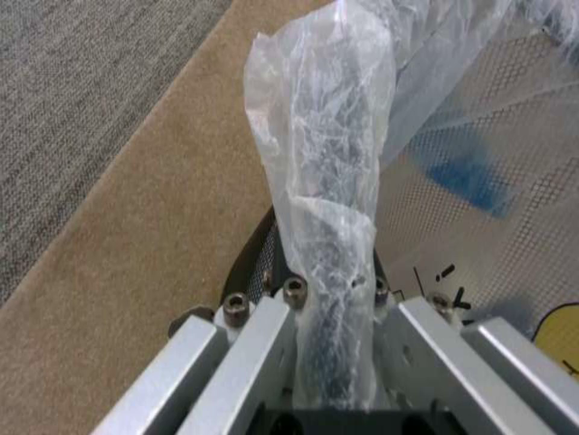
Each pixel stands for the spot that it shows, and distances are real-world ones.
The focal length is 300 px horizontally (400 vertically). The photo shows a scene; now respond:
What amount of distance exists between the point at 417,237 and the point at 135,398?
24.0 centimetres

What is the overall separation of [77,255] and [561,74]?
43.7cm

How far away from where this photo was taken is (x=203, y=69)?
468 millimetres

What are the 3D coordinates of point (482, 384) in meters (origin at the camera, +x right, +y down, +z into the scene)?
(0.042, 0.027, 0.064)

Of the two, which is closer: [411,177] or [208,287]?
[411,177]

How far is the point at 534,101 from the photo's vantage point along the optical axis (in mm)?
170

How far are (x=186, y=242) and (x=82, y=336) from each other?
132mm

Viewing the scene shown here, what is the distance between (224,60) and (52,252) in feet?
1.05

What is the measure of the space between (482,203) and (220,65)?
0.41 meters

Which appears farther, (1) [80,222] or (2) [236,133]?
(2) [236,133]

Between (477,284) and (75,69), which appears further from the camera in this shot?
(75,69)

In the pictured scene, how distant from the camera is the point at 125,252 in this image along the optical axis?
1.156 ft

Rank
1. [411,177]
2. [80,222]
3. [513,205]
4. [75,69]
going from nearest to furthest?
[513,205]
[411,177]
[80,222]
[75,69]

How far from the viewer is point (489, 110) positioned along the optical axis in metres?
0.19

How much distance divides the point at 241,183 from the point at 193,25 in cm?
23.6

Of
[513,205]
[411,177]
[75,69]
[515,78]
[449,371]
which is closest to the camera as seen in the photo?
[449,371]

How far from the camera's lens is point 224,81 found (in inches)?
18.66

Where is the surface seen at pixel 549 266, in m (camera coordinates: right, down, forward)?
(0.167, 0.022, 0.190)

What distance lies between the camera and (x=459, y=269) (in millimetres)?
238

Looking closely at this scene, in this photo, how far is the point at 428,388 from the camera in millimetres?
77

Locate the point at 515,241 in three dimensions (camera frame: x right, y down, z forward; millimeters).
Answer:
(156, 10, 205)

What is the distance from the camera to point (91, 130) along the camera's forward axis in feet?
1.28

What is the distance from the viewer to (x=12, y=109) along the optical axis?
36.6cm
